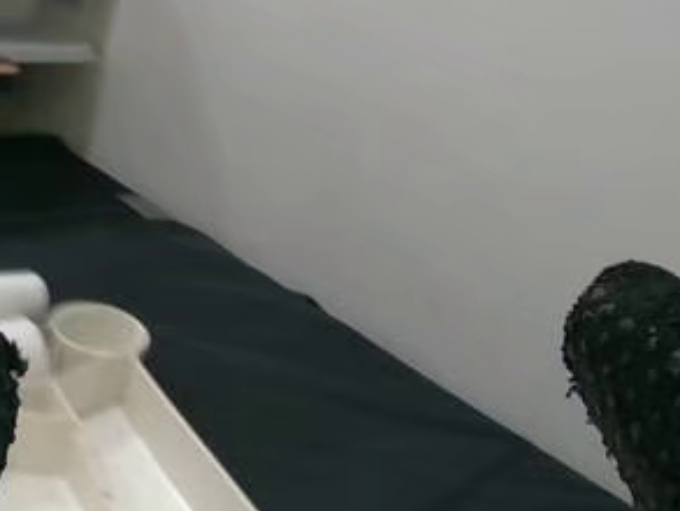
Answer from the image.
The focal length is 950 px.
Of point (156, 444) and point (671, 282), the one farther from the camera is point (156, 444).
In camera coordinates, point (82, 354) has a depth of 508 mm.
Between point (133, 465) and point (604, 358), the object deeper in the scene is point (133, 465).
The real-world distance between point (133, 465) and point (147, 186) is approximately 436 mm.
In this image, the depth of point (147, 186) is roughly 884 mm.
